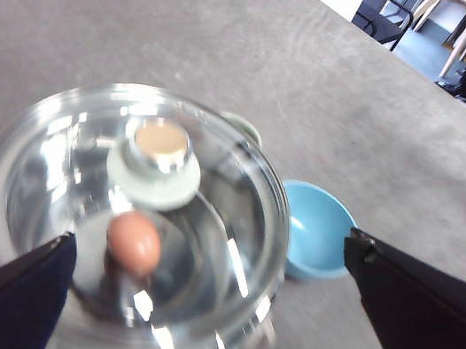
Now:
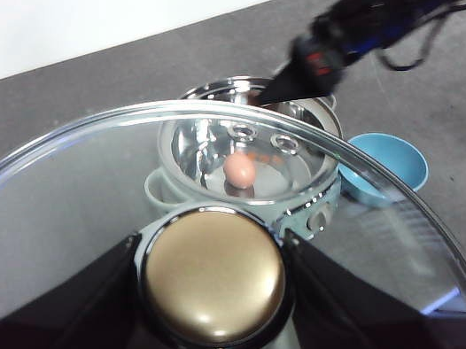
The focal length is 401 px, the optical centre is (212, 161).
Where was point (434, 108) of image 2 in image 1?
[337, 143]
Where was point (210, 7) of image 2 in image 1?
out of view
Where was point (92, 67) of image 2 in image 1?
out of view
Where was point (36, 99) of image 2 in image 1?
out of view
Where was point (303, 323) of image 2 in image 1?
on the gripper
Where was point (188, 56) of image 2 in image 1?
[36, 37]
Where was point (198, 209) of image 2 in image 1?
moved
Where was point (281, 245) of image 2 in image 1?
on the gripper
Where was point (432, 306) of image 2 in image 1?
out of view
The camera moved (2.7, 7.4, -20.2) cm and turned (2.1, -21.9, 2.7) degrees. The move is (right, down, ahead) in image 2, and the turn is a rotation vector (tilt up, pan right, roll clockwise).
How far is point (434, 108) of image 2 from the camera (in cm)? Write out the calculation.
Same point in image 1: (337, 143)
Lens distortion: small
Corrected for the turn = (337, 143) rotated by (-2.1, 21.9, -2.7) degrees = (538, 144)
Parallax in x = 538 - 434 = 104 px
Pixels from centre = 538 - 212 = 326 px
Depth = (focal length * move right - pixels from centre * move ahead) / parallax = (401 * 2.7 - 326 * (-20.2)) / 104 = (1082.7 - (-6585.2)) / 104 = 7667.9 / 104 = 73.7 cm
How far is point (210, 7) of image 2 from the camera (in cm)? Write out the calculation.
Same point in image 1: out of view, so can't triangulate
Depth: about 98.6 cm
